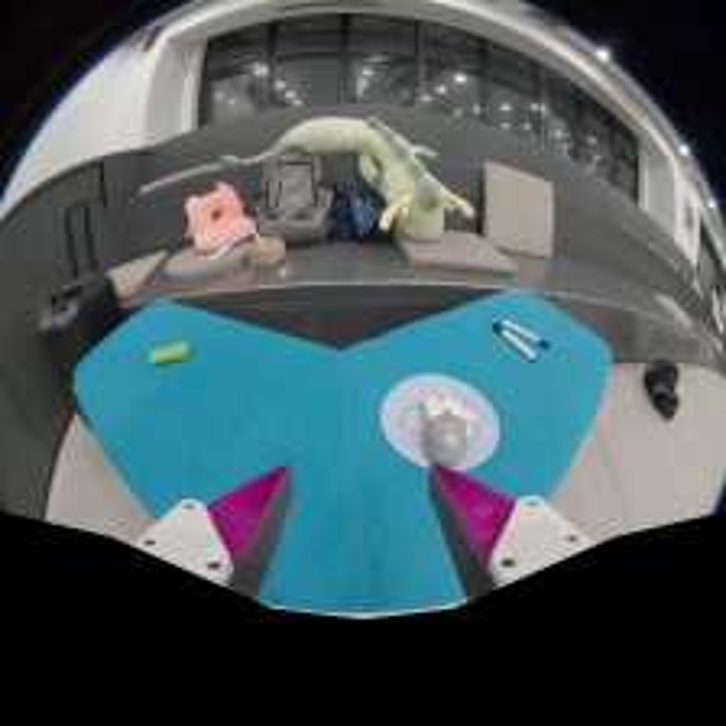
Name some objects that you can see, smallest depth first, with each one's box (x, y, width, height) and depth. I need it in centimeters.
1. gray computer mouse: [421, 412, 46, 55]; 37.5 cm
2. round blue mat: [379, 373, 120, 97]; 45.1 cm
3. green eraser: [149, 344, 42, 22]; 52.6 cm
4. green dragon plush toy: [143, 117, 330, 123]; 91.3 cm
5. gray backpack: [253, 149, 81, 94]; 99.8 cm
6. pink plush toy: [185, 182, 71, 68]; 105.2 cm
7. beige cushion: [392, 224, 127, 51]; 106.9 cm
8. dark blue bag: [327, 188, 59, 52]; 108.7 cm
9. beige cushion: [483, 162, 71, 97]; 112.7 cm

